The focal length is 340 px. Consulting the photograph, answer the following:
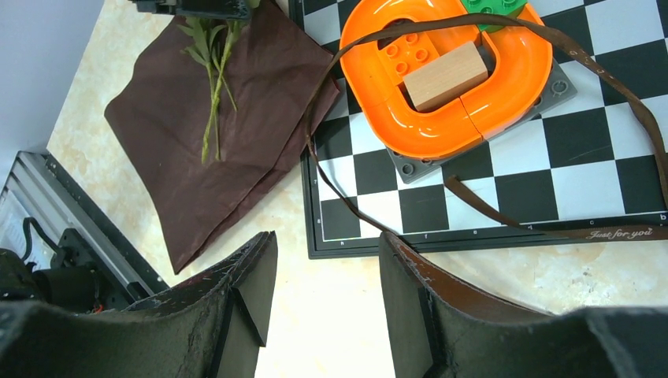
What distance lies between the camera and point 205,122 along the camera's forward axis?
0.391 metres

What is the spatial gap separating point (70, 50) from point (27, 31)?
0.174ft

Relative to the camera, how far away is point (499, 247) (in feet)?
0.790

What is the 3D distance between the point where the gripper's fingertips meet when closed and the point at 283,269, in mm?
204

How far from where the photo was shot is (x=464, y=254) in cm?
26.8

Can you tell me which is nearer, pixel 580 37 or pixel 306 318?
pixel 580 37

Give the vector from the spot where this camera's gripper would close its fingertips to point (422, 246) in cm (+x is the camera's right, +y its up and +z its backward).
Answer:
(7.2, -2.2, -11.4)

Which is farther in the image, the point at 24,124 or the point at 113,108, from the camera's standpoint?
the point at 24,124

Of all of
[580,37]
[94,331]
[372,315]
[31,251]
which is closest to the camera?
[94,331]

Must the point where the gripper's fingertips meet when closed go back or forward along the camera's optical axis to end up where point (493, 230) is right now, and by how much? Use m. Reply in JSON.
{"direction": "forward", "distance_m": 0.094}

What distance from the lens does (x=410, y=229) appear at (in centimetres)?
26.8

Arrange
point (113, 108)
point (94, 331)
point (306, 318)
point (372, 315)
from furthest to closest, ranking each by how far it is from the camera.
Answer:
point (113, 108) > point (306, 318) > point (372, 315) > point (94, 331)

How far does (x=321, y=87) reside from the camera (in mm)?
287

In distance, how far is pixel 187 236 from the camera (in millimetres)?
371

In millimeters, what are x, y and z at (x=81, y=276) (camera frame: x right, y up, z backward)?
(-324, -108, -431)

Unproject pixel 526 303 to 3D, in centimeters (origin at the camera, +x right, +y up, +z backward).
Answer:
(14.1, -8.3, -24.8)

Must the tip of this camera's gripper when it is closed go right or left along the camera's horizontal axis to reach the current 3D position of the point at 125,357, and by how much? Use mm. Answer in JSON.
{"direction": "left", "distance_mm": 25}

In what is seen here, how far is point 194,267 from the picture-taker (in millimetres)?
392

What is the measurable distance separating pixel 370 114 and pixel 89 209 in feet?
1.492

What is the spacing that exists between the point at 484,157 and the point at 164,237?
34.8cm

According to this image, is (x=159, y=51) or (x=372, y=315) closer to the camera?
(x=372, y=315)

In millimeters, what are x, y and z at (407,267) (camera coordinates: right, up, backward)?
(21, -22, -99)

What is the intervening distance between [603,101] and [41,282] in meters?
0.571

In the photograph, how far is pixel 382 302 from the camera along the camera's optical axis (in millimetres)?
294

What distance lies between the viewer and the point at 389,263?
0.125 m

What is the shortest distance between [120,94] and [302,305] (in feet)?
1.234

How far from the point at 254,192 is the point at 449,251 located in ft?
0.625
